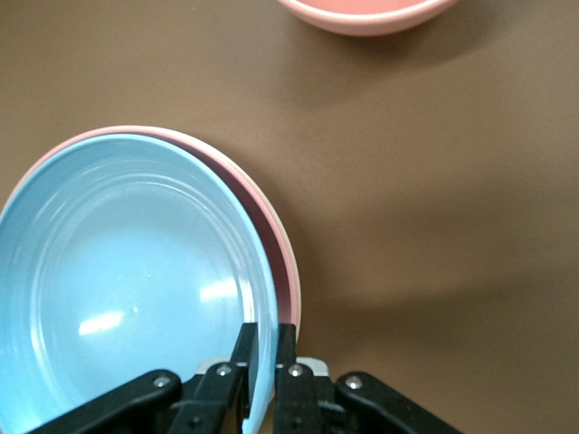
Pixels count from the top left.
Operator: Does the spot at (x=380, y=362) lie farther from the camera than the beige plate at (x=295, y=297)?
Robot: yes
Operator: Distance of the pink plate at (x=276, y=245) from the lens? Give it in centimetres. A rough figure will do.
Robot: roughly 16 cm
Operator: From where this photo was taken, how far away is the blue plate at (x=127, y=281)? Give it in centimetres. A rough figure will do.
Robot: roughly 17 cm
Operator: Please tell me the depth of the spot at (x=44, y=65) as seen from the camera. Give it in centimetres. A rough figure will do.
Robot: roughly 25 cm
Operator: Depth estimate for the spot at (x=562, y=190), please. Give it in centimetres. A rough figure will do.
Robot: roughly 18 cm
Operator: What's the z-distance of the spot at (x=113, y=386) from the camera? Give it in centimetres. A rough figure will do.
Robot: roughly 17 cm
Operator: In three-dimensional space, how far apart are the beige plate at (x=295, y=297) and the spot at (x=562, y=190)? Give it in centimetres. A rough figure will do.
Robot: roughly 15 cm
